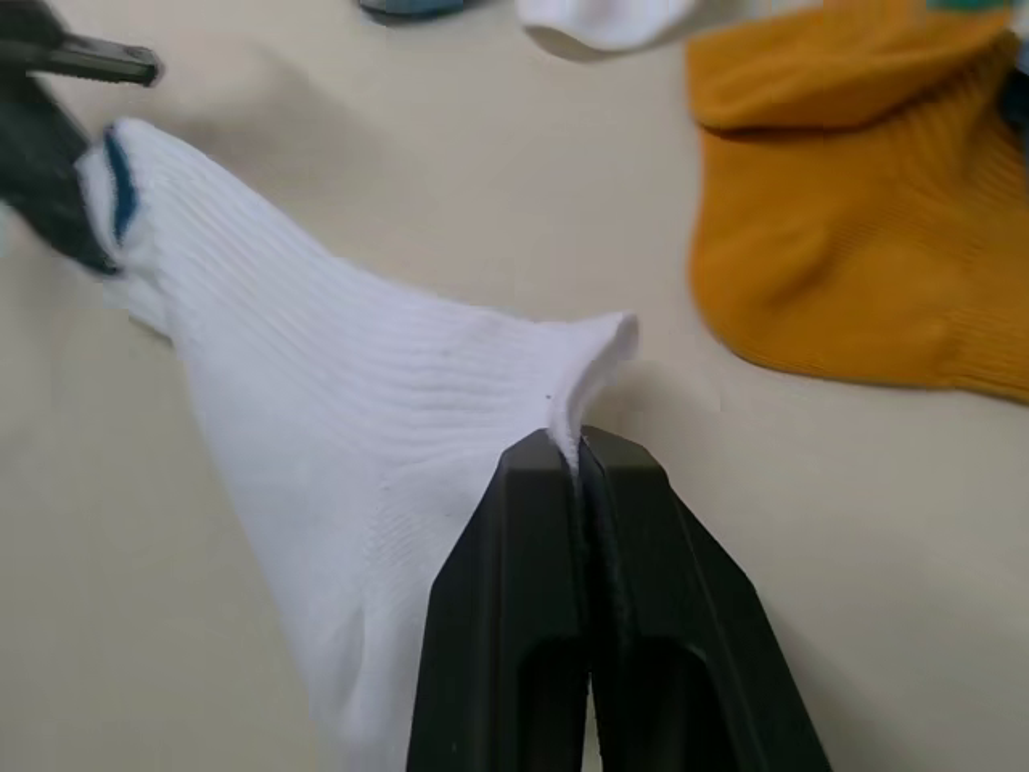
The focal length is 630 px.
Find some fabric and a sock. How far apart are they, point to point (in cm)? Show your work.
Fabric: pixel (862, 232), depth: about 14.3 cm
Sock: pixel (605, 24), depth: about 22.6 cm
Offset across the image: about 10.6 cm
Depth offset = 22.6 - 14.3 = 8.3 cm
Distance = sqrt(offset across the image^2 + depth offset^2) = sqrt(10.6^2 + 8.3^2) = 13.5 cm
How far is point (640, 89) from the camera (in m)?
0.203
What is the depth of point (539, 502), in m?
0.071
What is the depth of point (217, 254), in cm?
17.6
